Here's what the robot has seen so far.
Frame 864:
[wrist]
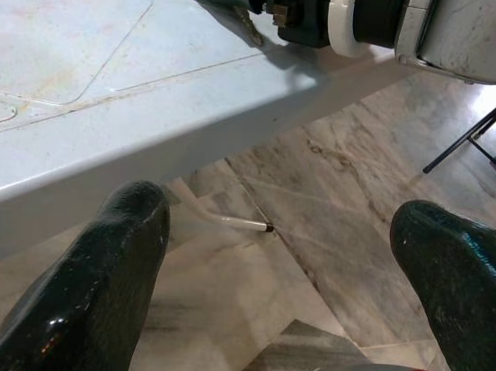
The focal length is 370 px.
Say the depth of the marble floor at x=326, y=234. 1017 millimetres
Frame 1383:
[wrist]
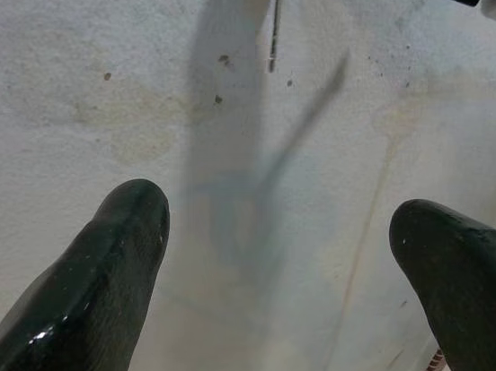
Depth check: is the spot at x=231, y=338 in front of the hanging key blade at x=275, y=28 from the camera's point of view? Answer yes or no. No
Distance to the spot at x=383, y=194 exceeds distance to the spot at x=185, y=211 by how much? 100 millimetres
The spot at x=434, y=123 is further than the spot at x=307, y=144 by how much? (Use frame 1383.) 59 millimetres
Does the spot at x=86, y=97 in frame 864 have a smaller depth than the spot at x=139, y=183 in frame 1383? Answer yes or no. No
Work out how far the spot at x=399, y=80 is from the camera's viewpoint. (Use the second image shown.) 305 millimetres
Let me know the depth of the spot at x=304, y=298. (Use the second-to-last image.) 907 millimetres
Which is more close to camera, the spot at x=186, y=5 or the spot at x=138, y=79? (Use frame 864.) The spot at x=138, y=79
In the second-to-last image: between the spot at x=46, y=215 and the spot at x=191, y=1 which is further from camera The spot at x=191, y=1
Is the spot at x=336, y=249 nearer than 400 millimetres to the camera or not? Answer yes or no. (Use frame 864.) No
